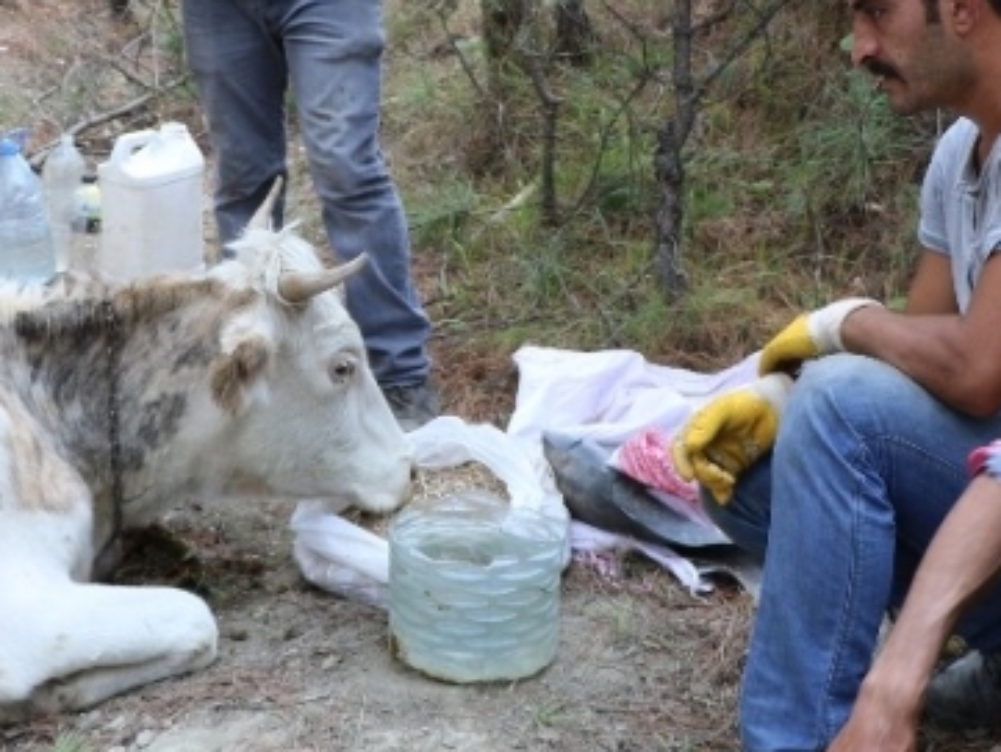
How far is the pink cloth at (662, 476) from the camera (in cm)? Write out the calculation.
Edges: (612, 455), (702, 513)
True size ≈ 29.1 cm
Size in pixels = √((702 - 612)² + (513 - 455)²) = 107 px
Focal length ≈ 1760 px
Distance = focal length · true size / size in pixels = 1760 · 29.1 / 107 = 478.7 cm
